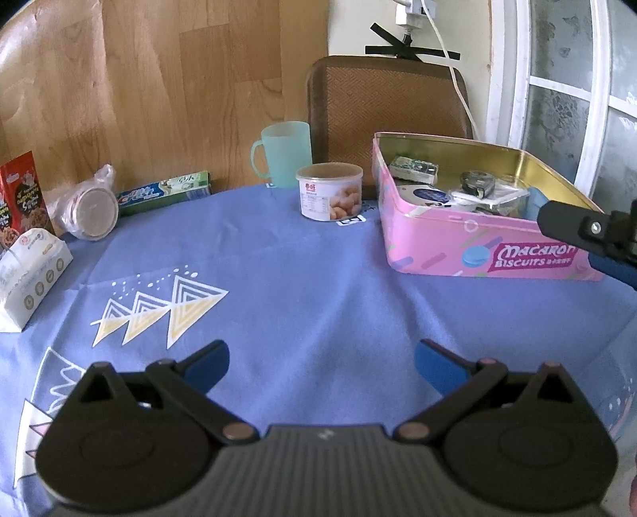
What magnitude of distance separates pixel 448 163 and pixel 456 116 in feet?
0.505

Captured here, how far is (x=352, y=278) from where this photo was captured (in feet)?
0.885

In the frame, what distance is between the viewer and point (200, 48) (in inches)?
14.69

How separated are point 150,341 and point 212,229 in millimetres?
193

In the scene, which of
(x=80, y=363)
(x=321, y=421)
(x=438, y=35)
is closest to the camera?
(x=321, y=421)

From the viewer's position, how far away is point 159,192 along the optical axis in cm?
44.7

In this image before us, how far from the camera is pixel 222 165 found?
518 millimetres

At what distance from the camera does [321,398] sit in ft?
0.584

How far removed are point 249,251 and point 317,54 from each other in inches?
15.95

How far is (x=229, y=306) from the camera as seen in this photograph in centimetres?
24.7

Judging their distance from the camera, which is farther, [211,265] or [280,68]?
[280,68]

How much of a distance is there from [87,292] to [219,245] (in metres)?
0.176

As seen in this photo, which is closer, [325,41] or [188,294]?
[188,294]

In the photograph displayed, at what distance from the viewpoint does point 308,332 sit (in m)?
0.222

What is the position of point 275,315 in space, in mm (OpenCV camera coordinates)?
(-41, 34, 238)

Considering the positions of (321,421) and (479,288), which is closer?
(321,421)

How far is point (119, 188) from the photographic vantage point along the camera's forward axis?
0.476 meters

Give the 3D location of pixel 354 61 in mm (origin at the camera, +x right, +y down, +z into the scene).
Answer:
(54, -398, 451)

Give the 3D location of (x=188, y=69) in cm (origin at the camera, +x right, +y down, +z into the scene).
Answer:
(-24.4, -36.2, 39.2)

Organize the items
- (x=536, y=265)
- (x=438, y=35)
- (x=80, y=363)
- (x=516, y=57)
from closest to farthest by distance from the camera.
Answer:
(x=80, y=363) < (x=536, y=265) < (x=438, y=35) < (x=516, y=57)

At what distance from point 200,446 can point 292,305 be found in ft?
0.643

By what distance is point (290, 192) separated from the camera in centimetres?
45.1

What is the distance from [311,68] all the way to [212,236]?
1.187 ft
